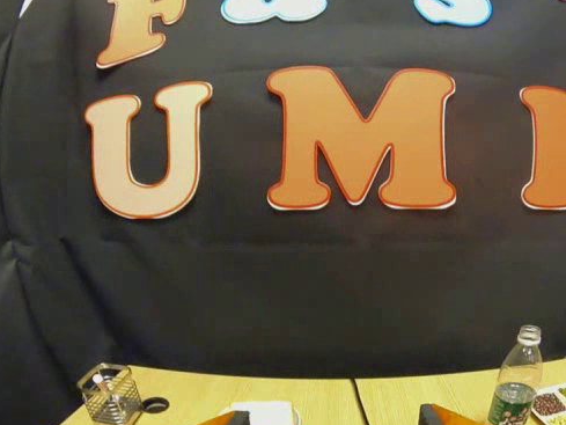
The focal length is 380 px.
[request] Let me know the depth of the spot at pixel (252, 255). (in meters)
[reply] Maybe 0.699 m.
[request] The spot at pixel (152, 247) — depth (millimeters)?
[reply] Its depth is about 738 mm.
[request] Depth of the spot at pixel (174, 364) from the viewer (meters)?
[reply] I'd say 0.797 m.
